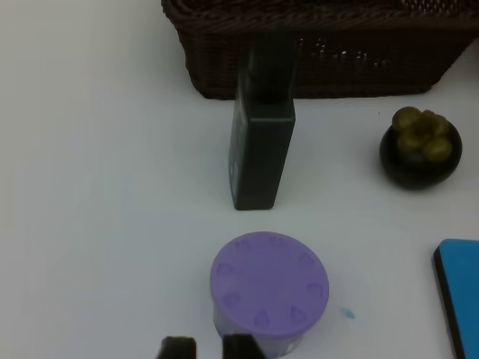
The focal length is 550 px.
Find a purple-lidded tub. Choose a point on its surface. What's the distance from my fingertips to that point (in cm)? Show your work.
Where the fingertips would meet: at (209, 354), depth ≈ 12.4 cm
Purple-lidded tub: at (268, 280), depth ≈ 35.1 cm
Forward = object depth - fingertip depth = 35.1 - 12.4 = 22.7 cm
Right of the fingertips ≈ 4.4 cm
Down from the fingertips ≈ 0.9 cm
Straight-line distance = √(forward² + right² + down²) = √(22.7² + 4.4² + 0.9²) = 23.1 cm
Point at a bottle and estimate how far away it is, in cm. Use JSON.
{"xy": [265, 118], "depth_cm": 36.8}
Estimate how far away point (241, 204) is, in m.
0.44
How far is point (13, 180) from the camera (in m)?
0.46
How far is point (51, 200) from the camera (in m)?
0.45
